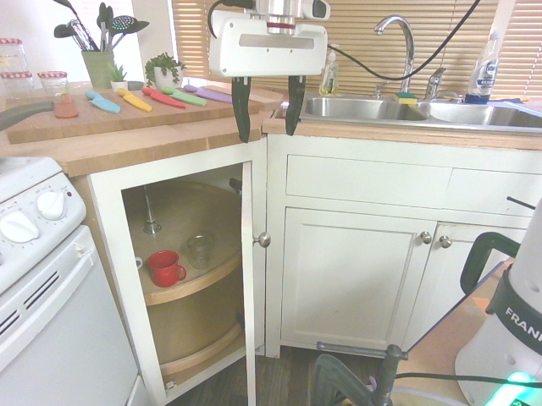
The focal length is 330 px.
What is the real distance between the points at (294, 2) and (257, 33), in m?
0.062
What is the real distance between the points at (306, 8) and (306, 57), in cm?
7.2
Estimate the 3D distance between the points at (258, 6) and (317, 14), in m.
0.095
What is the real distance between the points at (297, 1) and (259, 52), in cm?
8.1
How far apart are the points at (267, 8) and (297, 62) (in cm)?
9.6
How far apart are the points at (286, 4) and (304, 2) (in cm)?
3.3
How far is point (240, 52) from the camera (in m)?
0.450
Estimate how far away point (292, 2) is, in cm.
43.9
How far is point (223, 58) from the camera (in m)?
0.439
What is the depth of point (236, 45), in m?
0.442
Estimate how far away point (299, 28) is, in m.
0.486
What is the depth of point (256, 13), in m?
0.445
